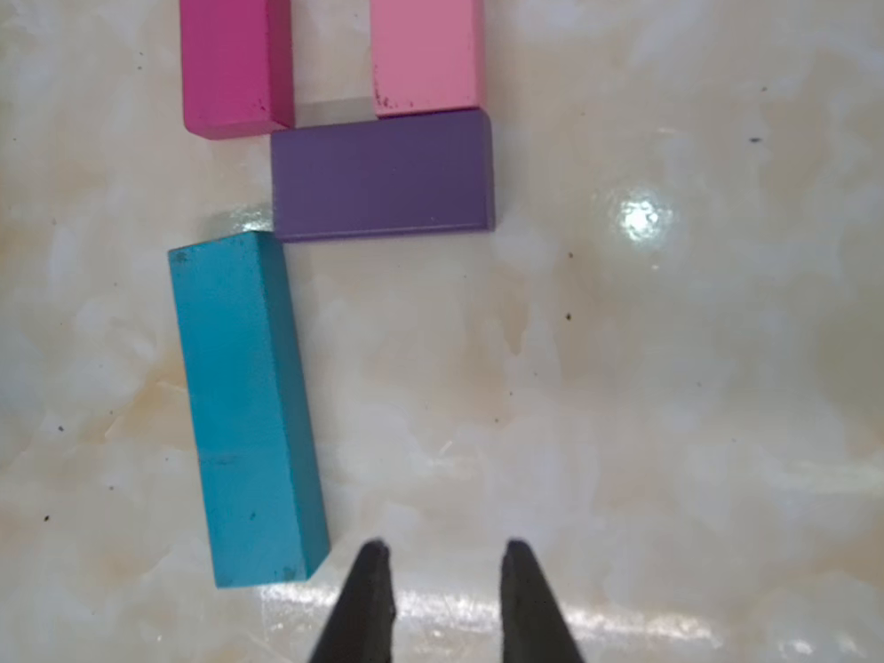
Taking depth into account, what's the distance between the purple block at pixel (x=394, y=175) and the teal block at pixel (x=264, y=505)? 0.094 m
Do you know how wide the teal block at pixel (x=264, y=505) is? 0.033 m
For this image, determine the depth of the teal block at pixel (x=264, y=505). 0.168 m
What would the purple block at pixel (x=394, y=175) measure tip to tip? 0.062 m
